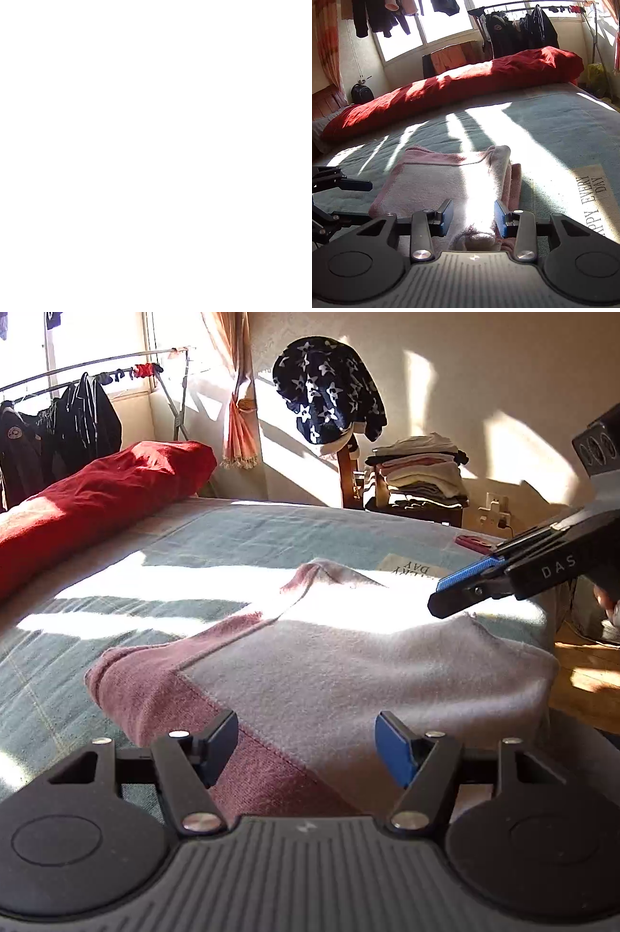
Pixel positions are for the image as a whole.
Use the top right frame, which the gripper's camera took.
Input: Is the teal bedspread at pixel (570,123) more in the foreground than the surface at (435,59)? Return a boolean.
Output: True
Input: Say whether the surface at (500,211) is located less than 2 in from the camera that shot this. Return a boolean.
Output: False
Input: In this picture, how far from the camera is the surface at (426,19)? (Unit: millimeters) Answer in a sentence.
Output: The surface at (426,19) lies at roughly 1998 mm from the camera.
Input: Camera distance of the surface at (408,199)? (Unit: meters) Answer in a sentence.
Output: The distance between the lens and the surface at (408,199) is 0.241 m.
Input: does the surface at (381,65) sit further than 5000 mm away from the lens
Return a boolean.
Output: False
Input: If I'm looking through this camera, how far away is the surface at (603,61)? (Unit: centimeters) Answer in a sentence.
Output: The camera sees the surface at (603,61) at a depth of 141.8 cm.
